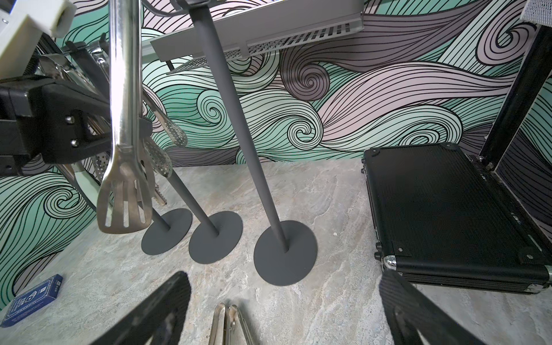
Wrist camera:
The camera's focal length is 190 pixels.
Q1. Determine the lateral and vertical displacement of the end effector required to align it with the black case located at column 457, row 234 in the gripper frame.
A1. The gripper should go 29.2 cm to the right and 14.5 cm down.

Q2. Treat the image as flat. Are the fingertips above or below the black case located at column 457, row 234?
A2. The fingertips appear below the black case located at column 457, row 234 in the image.

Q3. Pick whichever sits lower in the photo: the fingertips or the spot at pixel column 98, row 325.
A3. In the photo, the spot at pixel column 98, row 325 appears lower than the fingertips.

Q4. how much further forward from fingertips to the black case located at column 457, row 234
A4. 18.5 cm from the fingertips.

